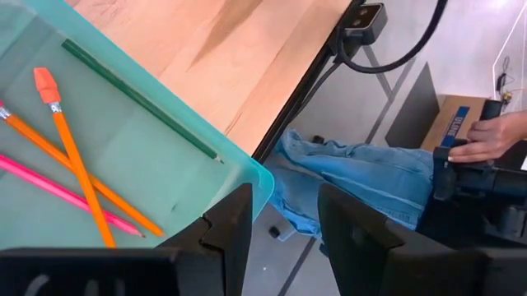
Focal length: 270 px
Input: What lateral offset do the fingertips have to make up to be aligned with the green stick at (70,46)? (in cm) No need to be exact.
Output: 16 cm to the left
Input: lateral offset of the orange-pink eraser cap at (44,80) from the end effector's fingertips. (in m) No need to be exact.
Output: 0.17 m to the left
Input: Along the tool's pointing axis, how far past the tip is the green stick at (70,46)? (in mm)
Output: ~118 mm
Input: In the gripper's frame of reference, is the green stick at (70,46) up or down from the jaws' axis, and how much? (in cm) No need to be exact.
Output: 6 cm up
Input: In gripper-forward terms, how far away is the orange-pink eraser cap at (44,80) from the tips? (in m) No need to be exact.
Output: ~0.10 m
